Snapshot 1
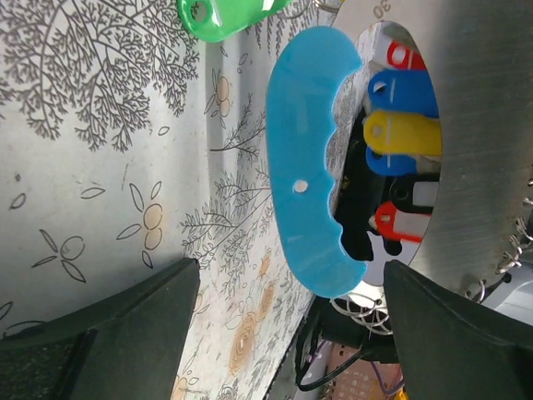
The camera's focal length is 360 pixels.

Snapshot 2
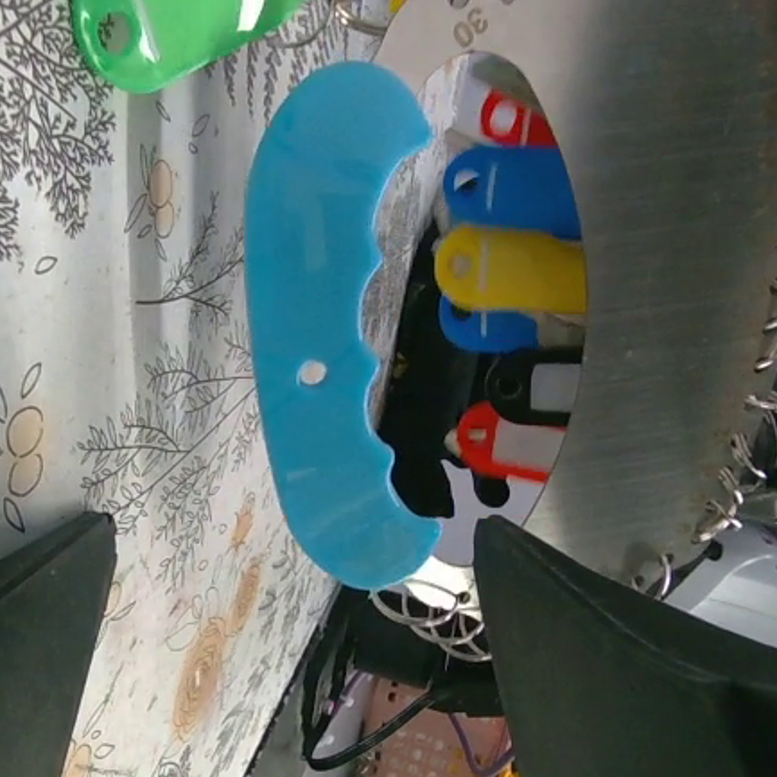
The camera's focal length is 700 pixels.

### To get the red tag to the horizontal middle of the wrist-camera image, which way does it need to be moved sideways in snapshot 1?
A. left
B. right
A

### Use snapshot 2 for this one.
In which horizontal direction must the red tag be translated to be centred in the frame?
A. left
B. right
A

